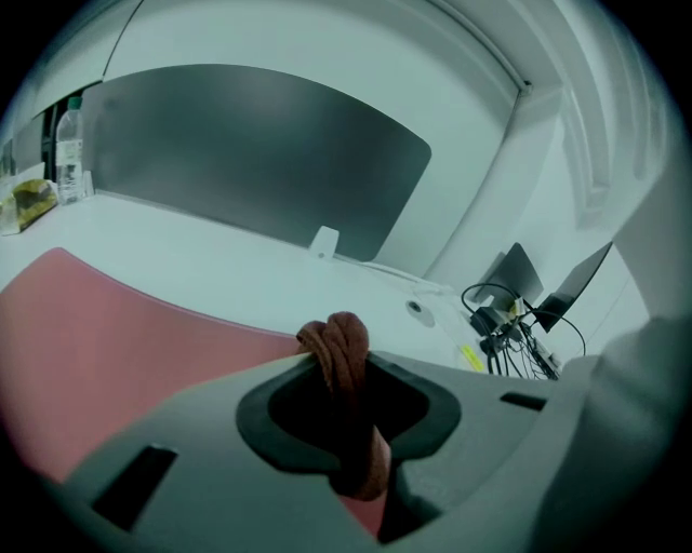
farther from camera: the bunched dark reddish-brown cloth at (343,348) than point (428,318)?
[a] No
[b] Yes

[a]

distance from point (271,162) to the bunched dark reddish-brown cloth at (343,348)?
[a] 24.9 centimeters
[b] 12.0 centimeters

[a]

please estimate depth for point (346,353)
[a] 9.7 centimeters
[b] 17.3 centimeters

[a]

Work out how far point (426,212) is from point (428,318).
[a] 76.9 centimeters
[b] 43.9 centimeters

[b]

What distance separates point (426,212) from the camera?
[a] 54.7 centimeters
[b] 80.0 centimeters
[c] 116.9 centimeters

[a]

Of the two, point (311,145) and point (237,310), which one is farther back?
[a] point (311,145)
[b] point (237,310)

[a]

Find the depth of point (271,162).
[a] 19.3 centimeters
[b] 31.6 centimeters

[a]

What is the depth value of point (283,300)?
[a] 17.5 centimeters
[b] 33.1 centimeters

[a]

